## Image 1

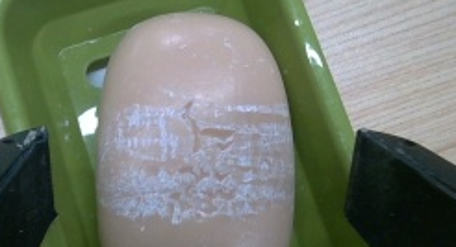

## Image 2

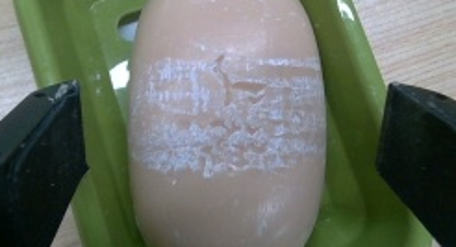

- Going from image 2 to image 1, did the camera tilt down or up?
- up
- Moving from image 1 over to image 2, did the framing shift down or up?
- down
